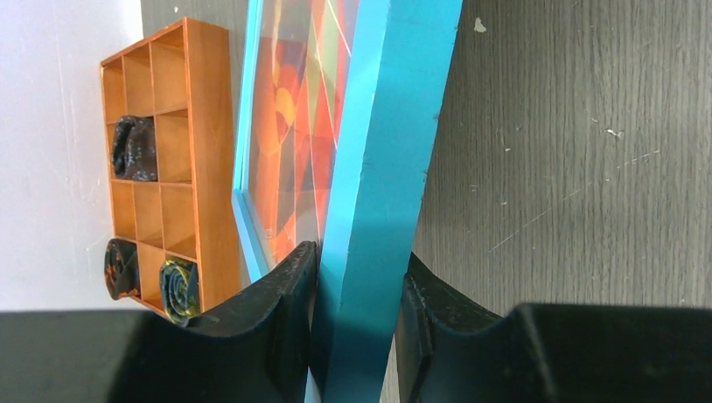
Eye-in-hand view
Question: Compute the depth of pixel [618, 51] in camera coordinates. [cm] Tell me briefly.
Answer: Seen from the camera, pixel [618, 51] lies at a depth of 19.9 cm.

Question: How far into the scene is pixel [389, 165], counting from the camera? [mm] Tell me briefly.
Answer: The camera sees pixel [389, 165] at a depth of 100 mm.

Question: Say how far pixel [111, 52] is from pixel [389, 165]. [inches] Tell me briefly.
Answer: The straight-line distance between pixel [111, 52] and pixel [389, 165] is 24.8 in.

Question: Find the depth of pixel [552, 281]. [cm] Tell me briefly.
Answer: From where the picture was taken, pixel [552, 281] is about 23.0 cm away.

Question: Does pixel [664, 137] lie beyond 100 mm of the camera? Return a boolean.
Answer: True

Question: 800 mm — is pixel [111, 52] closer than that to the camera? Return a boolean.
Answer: True

